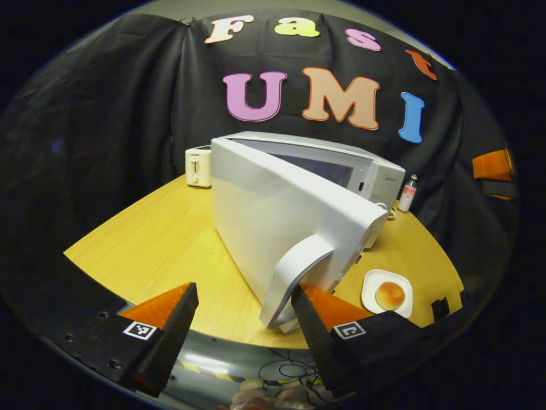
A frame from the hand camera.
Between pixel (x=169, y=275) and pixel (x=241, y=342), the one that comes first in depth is pixel (x=241, y=342).
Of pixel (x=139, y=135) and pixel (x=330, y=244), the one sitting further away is pixel (x=139, y=135).
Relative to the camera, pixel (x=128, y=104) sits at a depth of 46.6 cm.
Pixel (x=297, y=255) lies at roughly 12.1 cm from the camera.
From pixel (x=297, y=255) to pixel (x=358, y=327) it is 7.0 cm.
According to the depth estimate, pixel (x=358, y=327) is 6.6 cm from the camera.
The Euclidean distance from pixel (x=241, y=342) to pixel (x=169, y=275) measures 19.4 cm.
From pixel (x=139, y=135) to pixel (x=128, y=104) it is 19.5 cm.
